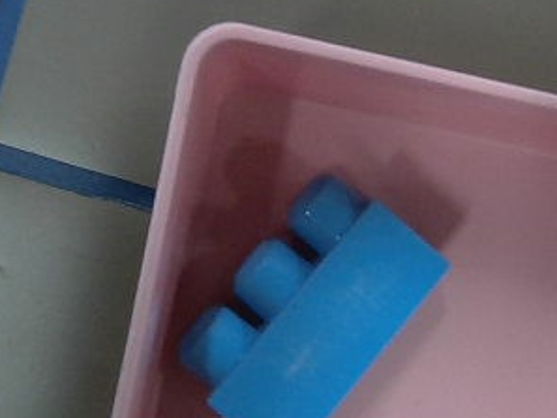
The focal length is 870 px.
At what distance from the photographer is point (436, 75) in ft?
0.799

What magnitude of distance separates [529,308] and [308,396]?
0.103 m

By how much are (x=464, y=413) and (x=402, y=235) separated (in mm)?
91

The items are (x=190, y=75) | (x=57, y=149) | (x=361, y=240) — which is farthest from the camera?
(x=57, y=149)

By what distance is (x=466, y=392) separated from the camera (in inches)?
14.09

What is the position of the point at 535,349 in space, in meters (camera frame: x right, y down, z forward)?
(0.105, 0.057, 0.358)

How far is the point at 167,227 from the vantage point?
9.79 inches

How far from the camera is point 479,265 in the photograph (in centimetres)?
35.3

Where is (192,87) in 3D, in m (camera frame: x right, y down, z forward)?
(-0.024, -0.033, 0.238)

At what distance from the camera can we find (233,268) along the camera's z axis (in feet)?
1.134

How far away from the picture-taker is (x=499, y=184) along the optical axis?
348mm

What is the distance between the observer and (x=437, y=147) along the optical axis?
0.345 meters

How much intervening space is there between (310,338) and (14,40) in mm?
160

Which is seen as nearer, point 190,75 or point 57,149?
point 190,75

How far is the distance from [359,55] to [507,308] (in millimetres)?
159

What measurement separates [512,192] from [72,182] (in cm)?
17.5

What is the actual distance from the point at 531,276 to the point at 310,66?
15.0 cm

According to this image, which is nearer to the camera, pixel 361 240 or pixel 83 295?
pixel 361 240

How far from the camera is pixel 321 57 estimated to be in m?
0.241

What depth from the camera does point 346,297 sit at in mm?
315

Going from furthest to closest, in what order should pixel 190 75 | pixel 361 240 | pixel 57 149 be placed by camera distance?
pixel 57 149, pixel 361 240, pixel 190 75

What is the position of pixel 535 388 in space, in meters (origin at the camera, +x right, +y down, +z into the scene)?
(0.105, 0.073, 0.360)

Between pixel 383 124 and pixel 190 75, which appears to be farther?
pixel 383 124
